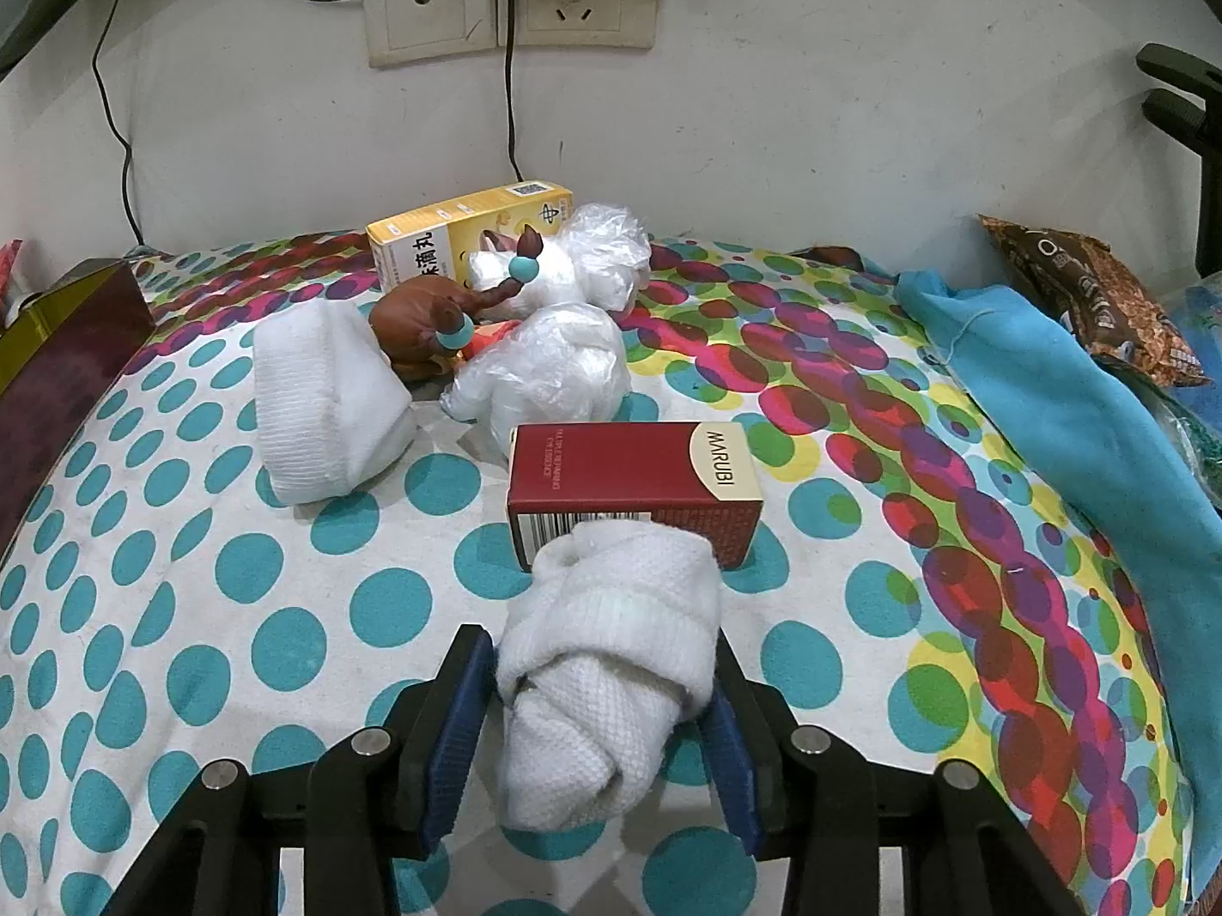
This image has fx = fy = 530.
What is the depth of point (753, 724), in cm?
7.9
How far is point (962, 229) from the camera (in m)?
0.23
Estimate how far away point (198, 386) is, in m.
0.20
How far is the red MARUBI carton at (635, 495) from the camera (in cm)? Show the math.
True size ≈ 5.9 cm
Opposite edges: (507, 495), (762, 495)
Size in the image = 762 - 507 = 255 px
Depth = focal length * true size / size in the image = 530 * 5.9 / 255 = 12.3 cm
